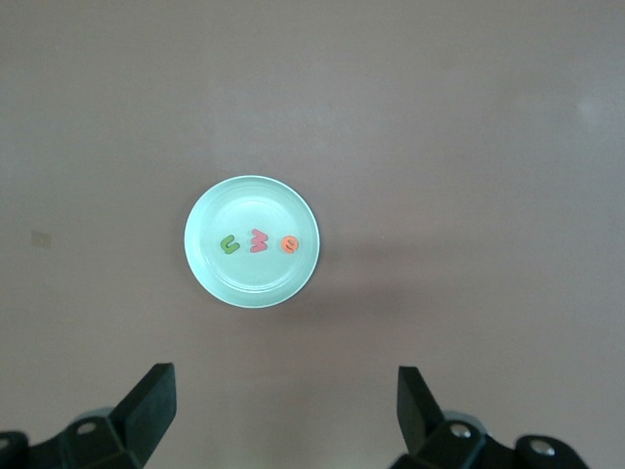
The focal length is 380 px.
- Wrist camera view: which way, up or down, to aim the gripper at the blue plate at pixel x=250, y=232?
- Up
